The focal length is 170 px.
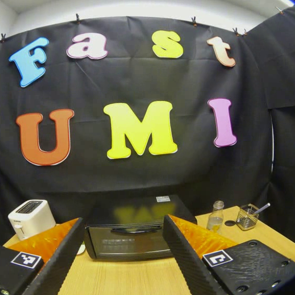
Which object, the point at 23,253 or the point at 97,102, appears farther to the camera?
the point at 97,102

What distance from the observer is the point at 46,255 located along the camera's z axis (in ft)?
0.214

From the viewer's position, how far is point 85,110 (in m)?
0.696

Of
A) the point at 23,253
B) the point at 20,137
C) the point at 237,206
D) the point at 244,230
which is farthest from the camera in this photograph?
the point at 237,206

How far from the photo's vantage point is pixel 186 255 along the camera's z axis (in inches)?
3.27

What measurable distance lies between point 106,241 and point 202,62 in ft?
3.264

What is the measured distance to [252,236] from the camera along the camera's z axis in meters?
0.454

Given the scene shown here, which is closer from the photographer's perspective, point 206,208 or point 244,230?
point 244,230

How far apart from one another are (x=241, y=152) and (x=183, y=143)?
35.6cm

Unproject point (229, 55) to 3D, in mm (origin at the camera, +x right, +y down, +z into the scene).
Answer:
(525, -623, 778)

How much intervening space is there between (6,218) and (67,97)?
83.0 cm

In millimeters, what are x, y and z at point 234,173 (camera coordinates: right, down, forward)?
(479, 154, 819)

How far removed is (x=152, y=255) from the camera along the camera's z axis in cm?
41.8

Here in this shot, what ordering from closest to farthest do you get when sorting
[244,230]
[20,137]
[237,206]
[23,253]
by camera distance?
1. [23,253]
2. [244,230]
3. [20,137]
4. [237,206]

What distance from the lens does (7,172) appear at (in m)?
0.594

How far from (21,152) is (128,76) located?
2.186ft

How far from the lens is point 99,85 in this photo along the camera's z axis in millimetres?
700

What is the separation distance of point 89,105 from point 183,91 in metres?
0.454

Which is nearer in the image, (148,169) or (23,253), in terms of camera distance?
(23,253)

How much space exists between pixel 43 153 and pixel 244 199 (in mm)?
1113

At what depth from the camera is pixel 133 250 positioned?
0.411m

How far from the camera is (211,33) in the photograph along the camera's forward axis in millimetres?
770

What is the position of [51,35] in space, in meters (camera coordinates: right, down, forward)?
(-0.507, -0.732, 0.622)
